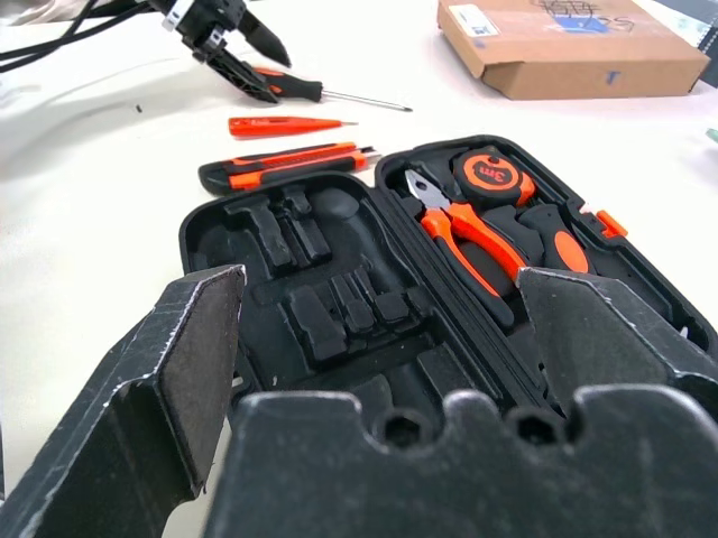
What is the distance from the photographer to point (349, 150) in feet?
1.236

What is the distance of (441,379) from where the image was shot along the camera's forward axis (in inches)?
10.03

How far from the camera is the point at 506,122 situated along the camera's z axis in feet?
1.345

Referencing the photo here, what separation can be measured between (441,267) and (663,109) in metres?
0.331

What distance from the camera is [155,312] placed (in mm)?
70

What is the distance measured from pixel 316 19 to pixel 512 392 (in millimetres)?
494

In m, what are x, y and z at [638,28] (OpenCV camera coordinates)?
(0.303, -0.254, 0.474)

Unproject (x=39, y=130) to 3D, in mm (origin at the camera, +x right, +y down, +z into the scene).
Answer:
(-276, -118, 384)

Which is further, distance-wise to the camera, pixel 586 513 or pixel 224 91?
pixel 224 91

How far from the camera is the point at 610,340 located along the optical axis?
68mm

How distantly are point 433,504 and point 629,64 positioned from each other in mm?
522

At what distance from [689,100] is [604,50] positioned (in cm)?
11.0

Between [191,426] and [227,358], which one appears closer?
[191,426]

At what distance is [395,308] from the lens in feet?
0.893

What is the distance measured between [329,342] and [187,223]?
12.9 centimetres

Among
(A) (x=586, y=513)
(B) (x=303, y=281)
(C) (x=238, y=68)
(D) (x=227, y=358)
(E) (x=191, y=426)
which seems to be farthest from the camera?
(C) (x=238, y=68)

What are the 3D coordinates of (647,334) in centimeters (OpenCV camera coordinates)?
(4.1, 1.0, 6.2)

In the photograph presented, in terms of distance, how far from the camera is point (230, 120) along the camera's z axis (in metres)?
0.393

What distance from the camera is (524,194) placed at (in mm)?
350

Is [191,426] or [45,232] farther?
[45,232]

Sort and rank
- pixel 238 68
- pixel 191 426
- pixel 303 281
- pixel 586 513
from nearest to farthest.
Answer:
pixel 586 513
pixel 191 426
pixel 303 281
pixel 238 68

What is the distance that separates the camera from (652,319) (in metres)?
0.065

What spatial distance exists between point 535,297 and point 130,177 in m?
0.351
